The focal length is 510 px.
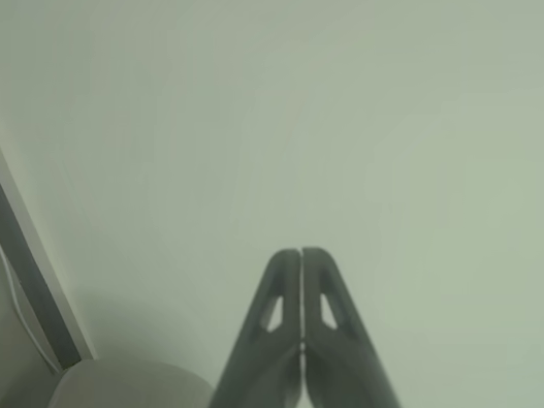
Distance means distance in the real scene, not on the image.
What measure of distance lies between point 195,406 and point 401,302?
350 millimetres

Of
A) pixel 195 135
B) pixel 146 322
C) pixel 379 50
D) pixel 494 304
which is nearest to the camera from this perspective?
pixel 379 50

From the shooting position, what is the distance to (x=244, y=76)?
0.639m

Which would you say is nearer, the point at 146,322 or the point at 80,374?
the point at 80,374

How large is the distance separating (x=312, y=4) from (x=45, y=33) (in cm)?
32.7

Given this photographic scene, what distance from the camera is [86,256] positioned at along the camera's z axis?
0.824 meters

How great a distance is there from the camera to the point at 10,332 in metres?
0.822

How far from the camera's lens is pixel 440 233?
71.8cm

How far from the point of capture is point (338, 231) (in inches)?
29.12

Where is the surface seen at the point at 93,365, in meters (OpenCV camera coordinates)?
(-0.271, 0.247, 0.780)

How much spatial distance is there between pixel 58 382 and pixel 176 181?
1.135 feet

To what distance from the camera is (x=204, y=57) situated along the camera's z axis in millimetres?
631

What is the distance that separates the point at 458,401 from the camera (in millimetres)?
893

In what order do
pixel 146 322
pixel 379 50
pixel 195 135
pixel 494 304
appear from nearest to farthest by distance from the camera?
pixel 379 50 → pixel 195 135 → pixel 494 304 → pixel 146 322

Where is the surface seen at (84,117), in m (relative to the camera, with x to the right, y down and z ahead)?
(-0.247, -0.115, 0.693)

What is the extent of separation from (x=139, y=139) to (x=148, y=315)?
1.084 ft

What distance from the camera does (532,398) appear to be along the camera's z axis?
2.840 feet

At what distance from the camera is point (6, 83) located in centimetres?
68.2

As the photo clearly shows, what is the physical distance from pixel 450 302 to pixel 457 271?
0.208ft

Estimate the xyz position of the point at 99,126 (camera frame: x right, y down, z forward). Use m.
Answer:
(-0.228, -0.104, 0.699)

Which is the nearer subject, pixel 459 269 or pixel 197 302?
pixel 459 269

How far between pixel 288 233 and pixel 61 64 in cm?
37.5

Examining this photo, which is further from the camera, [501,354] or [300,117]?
[501,354]
